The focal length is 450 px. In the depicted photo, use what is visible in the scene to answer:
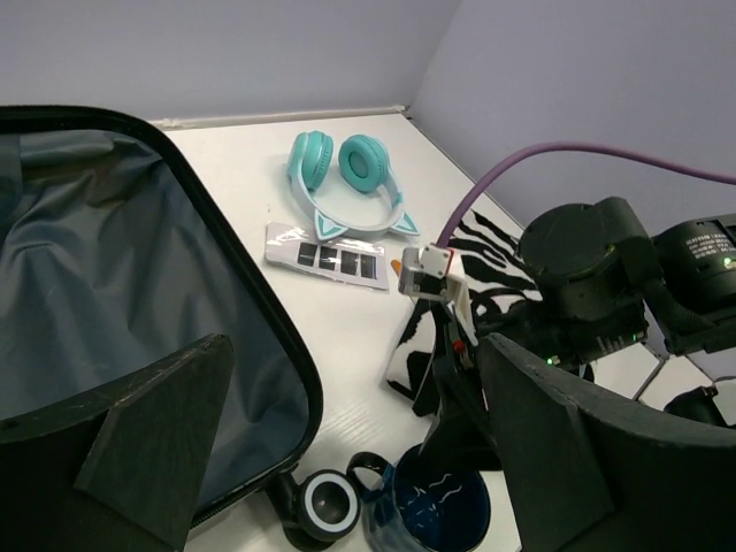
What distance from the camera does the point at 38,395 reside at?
363mm

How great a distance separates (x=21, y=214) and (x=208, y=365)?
42.8 cm

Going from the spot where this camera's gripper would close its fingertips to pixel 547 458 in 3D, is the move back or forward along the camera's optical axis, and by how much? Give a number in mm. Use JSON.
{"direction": "back", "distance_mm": 57}

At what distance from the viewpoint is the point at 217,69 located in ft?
2.188

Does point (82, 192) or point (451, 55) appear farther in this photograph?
point (451, 55)

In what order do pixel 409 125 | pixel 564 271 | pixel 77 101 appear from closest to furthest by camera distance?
pixel 564 271 < pixel 77 101 < pixel 409 125

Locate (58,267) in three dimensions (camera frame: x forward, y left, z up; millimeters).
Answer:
(425, 299, 15)

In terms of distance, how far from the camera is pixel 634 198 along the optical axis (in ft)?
2.467

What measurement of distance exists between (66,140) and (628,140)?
2.590 feet

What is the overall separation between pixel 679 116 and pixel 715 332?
55.9cm

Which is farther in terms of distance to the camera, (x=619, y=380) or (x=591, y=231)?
(x=619, y=380)

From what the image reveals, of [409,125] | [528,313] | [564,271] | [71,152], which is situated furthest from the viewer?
[409,125]

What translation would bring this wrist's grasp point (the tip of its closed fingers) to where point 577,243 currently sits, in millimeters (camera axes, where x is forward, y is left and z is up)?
(118, -129, 40)

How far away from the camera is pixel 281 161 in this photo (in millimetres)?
704

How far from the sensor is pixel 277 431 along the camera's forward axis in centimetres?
34.7

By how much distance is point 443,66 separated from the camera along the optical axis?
94.0 centimetres

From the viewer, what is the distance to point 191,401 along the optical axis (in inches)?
4.46

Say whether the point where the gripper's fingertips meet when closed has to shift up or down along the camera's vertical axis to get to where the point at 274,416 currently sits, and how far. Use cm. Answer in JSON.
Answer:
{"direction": "down", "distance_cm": 9.4}

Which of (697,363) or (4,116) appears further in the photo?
(697,363)

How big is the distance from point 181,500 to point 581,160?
2.794 feet

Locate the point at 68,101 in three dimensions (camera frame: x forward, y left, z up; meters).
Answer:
(0.572, 0.390, 0.232)

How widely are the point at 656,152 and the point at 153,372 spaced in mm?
825

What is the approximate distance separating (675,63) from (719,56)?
0.052 meters

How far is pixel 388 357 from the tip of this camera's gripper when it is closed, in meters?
0.397

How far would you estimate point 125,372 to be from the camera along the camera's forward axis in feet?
1.286

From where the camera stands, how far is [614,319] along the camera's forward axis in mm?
297

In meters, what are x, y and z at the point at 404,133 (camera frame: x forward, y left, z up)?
(0.918, -0.067, 0.304)
